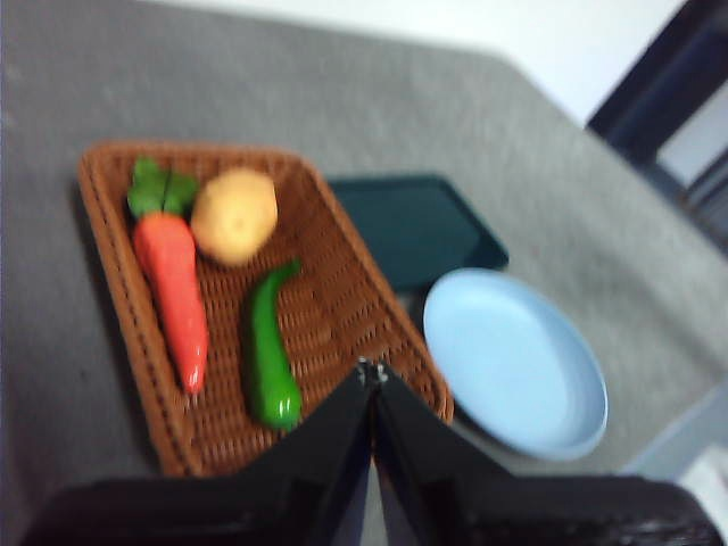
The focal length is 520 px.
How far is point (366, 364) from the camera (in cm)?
12.6
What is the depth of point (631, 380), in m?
0.567
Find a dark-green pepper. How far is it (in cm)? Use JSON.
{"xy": [267, 354], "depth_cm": 34.4}
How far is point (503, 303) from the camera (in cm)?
55.4
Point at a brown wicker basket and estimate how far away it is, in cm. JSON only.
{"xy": [126, 330], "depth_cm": 29.9}
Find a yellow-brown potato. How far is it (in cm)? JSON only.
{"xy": [236, 215], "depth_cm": 38.1}
